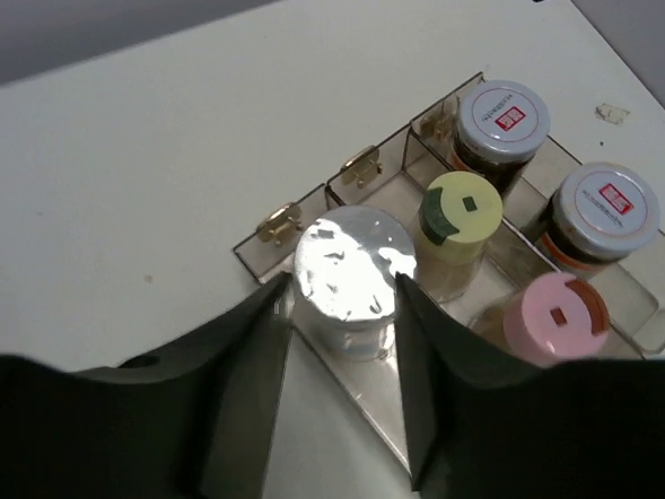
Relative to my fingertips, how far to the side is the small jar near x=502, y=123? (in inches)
Right 3.9 inches.
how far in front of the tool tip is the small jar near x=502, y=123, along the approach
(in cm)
16.1 centimeters.
